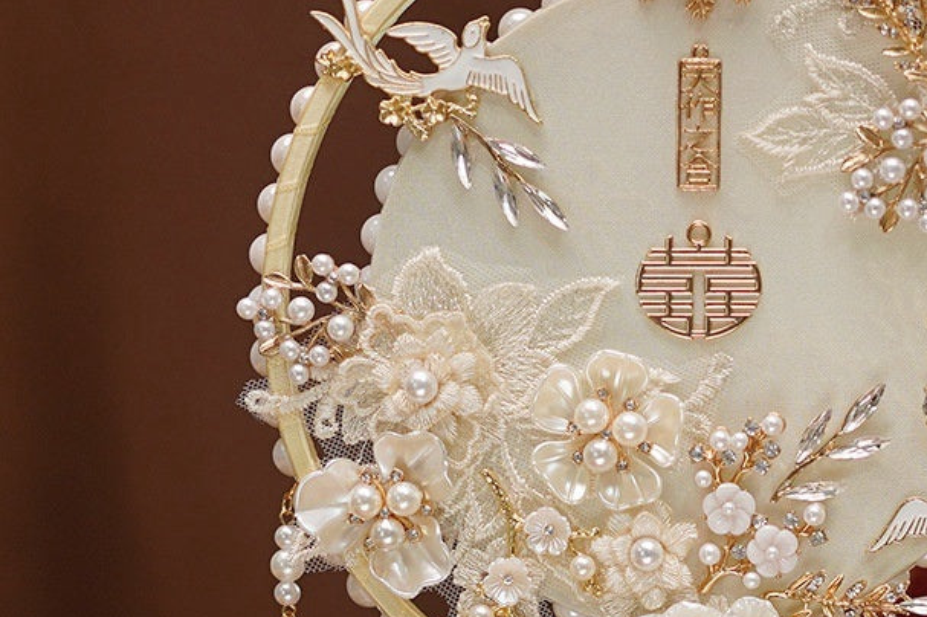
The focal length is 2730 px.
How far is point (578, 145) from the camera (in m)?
0.698
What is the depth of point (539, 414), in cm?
69.2
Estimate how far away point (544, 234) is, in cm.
69.9
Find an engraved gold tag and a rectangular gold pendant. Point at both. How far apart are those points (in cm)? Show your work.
Engraved gold tag: at (698, 284), depth ≈ 69.9 cm
Rectangular gold pendant: at (700, 121), depth ≈ 69.6 cm
Difference in the image plane ≈ 4.2 cm
Depth difference = 69.9 - 69.6 = 0.3 cm
Distance = sqrt(difference in the image plane^2 + depth difference^2) = sqrt(4.2^2 + 0.3^2) = 4.2 cm
